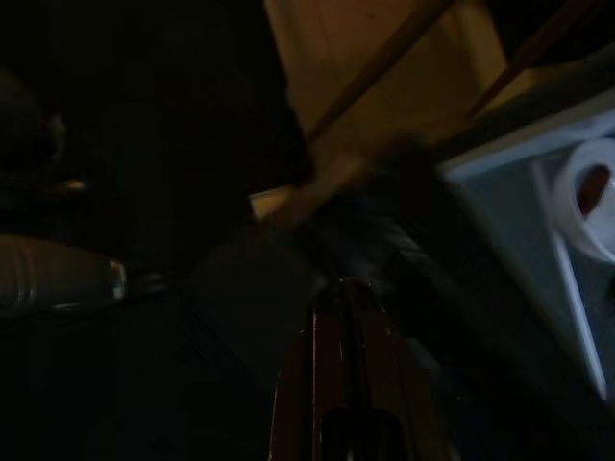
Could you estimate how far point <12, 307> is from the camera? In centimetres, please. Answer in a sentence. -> Point <12, 307> has a depth from the camera of 46.8cm.
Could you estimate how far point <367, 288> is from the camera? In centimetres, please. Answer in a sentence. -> Point <367, 288> has a depth from the camera of 10.3cm.
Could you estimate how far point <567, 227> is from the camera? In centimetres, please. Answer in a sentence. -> Point <567, 227> has a depth from the camera of 44.0cm.
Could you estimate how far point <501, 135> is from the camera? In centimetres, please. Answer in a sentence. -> Point <501, 135> has a depth from the camera of 35.5cm.
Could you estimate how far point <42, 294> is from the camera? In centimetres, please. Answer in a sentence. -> Point <42, 294> has a depth from the camera of 51.0cm.
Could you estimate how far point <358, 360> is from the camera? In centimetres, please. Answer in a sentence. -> Point <358, 360> has a depth from the camera of 7.7cm.
